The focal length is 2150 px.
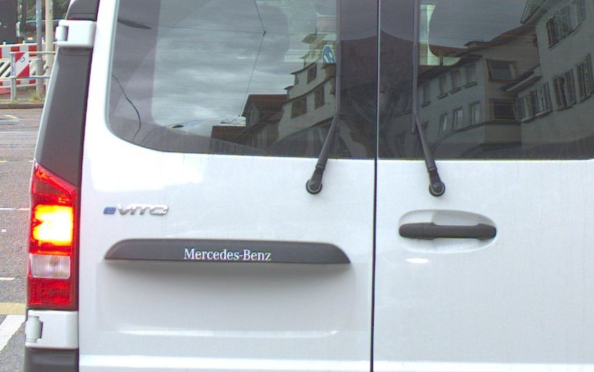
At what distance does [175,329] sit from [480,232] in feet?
2.64

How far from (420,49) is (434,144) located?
0.25 meters

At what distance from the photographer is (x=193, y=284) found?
5.49m

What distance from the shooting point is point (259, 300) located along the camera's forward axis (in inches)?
215

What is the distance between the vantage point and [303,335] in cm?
548

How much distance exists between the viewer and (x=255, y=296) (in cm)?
544

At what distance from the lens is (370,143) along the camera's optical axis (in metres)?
5.43

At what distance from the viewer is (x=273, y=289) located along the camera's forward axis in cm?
548

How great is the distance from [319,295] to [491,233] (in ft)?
1.53

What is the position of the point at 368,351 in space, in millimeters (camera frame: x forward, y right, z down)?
(5465, 180, 415)

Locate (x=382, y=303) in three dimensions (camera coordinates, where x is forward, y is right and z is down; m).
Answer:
(5.48, 0.22, 0.30)

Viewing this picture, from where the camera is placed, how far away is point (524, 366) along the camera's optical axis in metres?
5.48

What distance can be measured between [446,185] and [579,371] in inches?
22.7

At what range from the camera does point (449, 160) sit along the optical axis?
5.47 m

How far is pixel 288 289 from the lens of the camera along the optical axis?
18.0ft

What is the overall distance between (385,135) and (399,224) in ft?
0.75

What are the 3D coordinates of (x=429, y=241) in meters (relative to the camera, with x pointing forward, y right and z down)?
(5.47, 0.34, 0.14)
